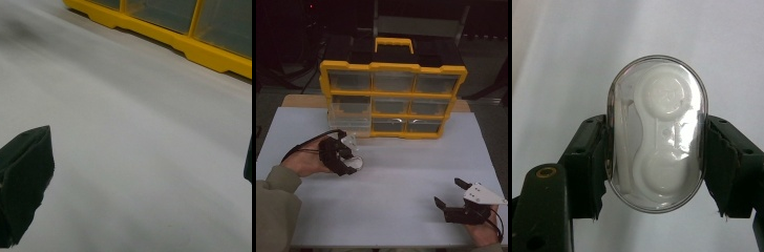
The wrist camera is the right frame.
Prompt: Camera-to-point [682, 151] range? Report lengths in inches. A rough figure will do.
Response: 3

Prompt: How far is point [551, 144] from where the picture was taken? Report lengths in inches. A rough figure will do.
Response: 8

Prompt: Does point [682, 107] lie farther from the camera than point [512, 104]?
Response: No.

Prompt: depth from camera for point [693, 163]
Report lengths in inches. A rough figure will do.
Response: 3

Prompt: How far away from the viewer does point [644, 82] sit? Report lengths in inches. A rough figure will do.
Response: 3

Prompt: Give me the depth of point [755, 73]. Report lengths in inches. A rough figure will do.
Response: 8

Prompt: How far do you reckon point [682, 107] is from point [512, 104]? Report lengths in inches. A rough figure will do.
Response: 7

Prompt: Distance between point [755, 73] and point [551, 144] please
Report lengths in inches. A rough figure will do.
Response: 7

